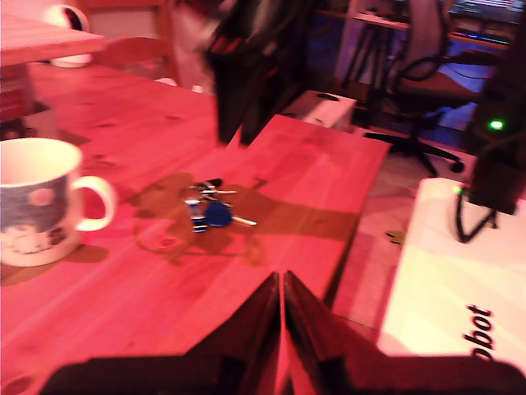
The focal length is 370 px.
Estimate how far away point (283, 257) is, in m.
0.369
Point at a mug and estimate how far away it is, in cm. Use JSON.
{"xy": [43, 222], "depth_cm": 29.6}
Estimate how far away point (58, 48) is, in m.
0.415
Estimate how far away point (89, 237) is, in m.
0.355
